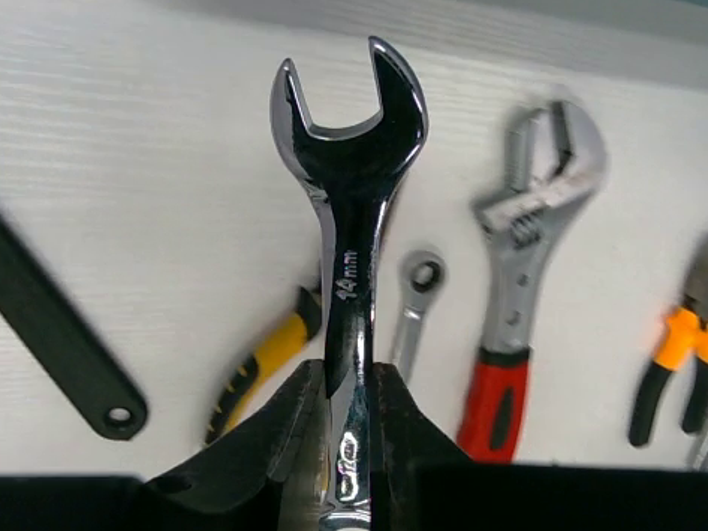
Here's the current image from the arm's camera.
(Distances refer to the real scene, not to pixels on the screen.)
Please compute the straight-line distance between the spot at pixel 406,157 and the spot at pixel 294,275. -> 150 mm
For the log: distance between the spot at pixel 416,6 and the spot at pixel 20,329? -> 198 mm
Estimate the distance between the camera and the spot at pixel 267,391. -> 271 mm
